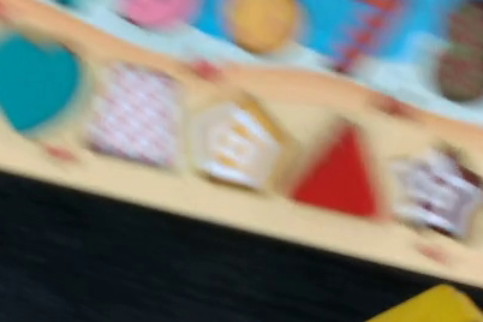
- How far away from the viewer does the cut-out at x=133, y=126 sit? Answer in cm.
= 27.0
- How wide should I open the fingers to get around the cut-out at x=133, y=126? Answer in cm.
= 3.2
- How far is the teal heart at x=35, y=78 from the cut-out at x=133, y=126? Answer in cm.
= 4.0
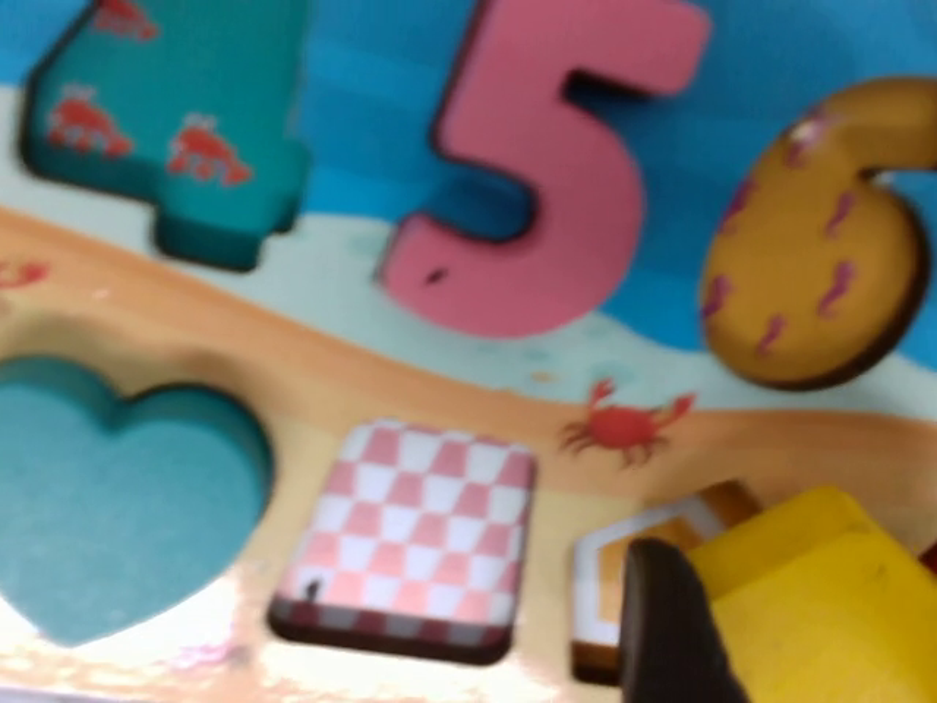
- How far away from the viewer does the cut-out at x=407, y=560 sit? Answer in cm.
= 12.3
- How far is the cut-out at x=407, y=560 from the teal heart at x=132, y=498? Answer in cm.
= 3.9
